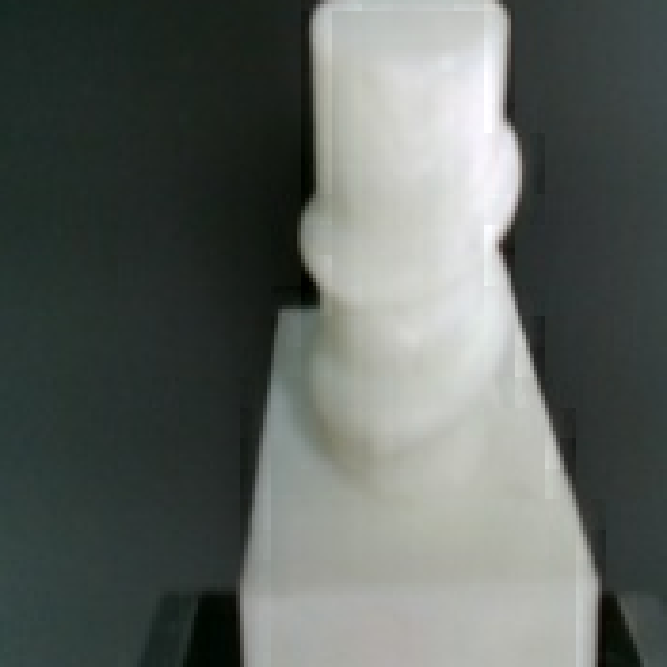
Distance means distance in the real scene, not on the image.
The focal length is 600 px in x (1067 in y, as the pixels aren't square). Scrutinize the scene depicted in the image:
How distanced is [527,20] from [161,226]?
2.44 inches

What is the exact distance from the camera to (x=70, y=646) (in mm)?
113

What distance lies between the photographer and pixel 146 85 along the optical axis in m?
0.099

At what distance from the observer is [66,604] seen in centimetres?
11.2

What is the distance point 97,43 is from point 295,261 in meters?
0.037

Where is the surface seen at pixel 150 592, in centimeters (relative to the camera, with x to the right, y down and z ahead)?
(-3.2, 2.6, 11.0)

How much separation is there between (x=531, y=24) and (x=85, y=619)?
0.096 meters

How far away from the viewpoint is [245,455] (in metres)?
0.105

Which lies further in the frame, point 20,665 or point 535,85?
point 20,665

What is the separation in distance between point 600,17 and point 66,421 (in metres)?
0.096

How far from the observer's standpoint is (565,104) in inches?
3.65

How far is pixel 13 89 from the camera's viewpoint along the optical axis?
10.1 centimetres

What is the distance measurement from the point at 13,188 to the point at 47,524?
0.033 m

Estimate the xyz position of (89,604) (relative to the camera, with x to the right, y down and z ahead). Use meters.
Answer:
(-0.043, 0.027, 0.111)

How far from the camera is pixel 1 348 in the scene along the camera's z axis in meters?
0.107

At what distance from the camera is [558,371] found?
0.098 metres

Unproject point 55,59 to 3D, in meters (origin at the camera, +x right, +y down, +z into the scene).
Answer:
(-0.045, -0.025, 0.100)

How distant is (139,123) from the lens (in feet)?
0.327

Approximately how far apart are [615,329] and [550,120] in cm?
2.2
